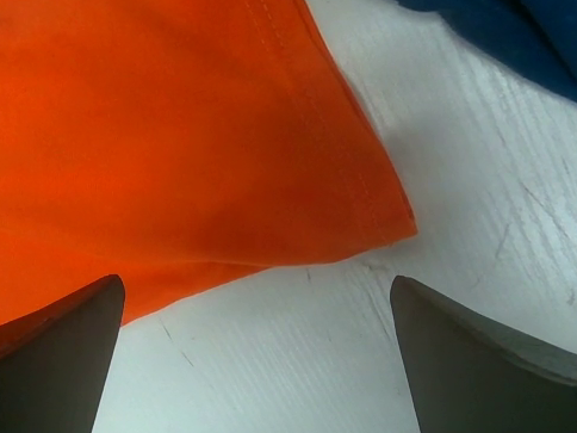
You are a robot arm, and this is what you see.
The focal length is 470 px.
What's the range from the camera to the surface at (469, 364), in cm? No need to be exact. 10
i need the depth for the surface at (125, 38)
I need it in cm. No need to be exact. 20
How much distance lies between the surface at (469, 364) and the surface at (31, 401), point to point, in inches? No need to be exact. 3
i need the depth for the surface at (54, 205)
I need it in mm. 228
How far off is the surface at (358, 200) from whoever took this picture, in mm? 191
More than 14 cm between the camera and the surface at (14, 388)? No.
